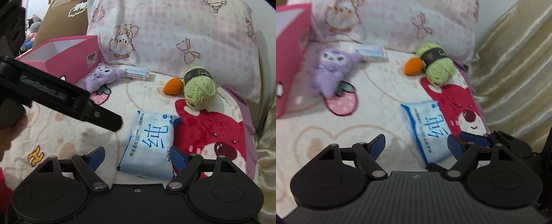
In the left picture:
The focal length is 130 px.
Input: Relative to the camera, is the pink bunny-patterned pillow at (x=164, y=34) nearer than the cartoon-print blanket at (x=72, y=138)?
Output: No
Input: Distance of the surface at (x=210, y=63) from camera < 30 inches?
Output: Yes
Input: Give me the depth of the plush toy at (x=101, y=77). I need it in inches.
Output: About 11.7 inches from the camera.
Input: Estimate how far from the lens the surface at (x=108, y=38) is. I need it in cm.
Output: I'd say 35.6 centimetres.
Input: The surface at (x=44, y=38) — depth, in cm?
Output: Maybe 51.7 centimetres.
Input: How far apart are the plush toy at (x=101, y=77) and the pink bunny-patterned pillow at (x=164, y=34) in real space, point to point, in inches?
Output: Estimated: 8.5 inches.
